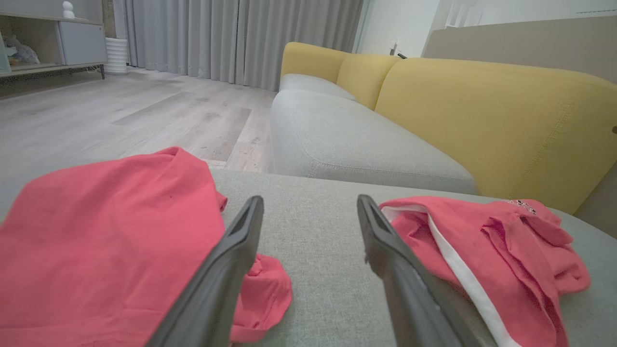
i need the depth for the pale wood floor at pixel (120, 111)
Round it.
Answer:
roughly 153 centimeters
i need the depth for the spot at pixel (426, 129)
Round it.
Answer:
roughly 102 centimeters
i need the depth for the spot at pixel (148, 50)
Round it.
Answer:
roughly 299 centimeters
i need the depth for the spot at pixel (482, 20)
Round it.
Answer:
roughly 147 centimeters
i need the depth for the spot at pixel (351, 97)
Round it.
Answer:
roughly 176 centimeters
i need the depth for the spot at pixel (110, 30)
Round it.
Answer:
roughly 232 centimeters
